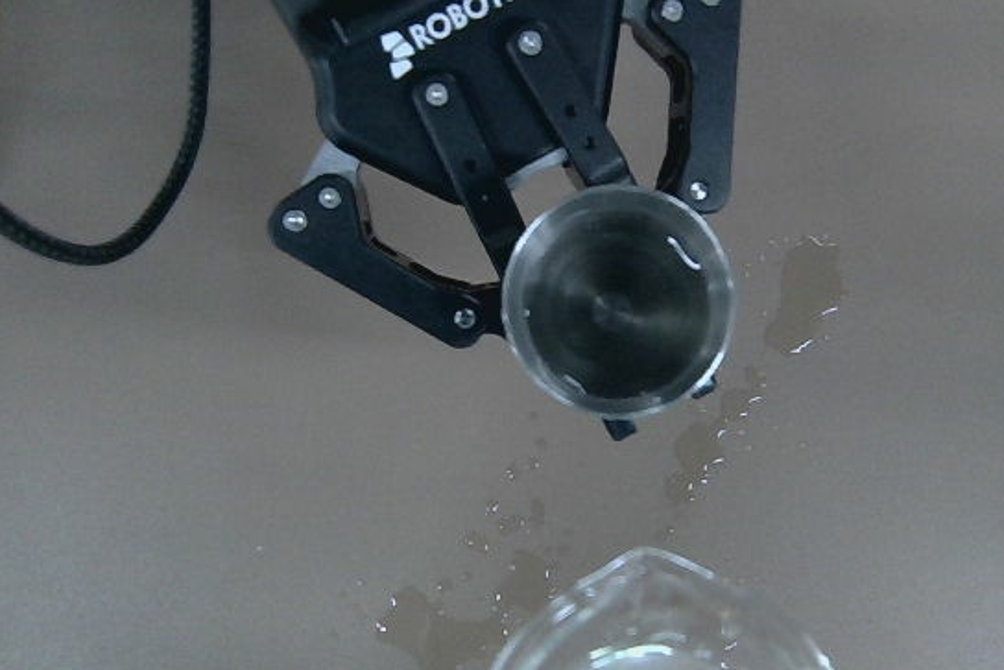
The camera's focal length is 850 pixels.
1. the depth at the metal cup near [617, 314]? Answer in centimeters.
I'd estimate 18.0 centimeters.
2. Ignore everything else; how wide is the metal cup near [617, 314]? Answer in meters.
Close to 0.047 meters.
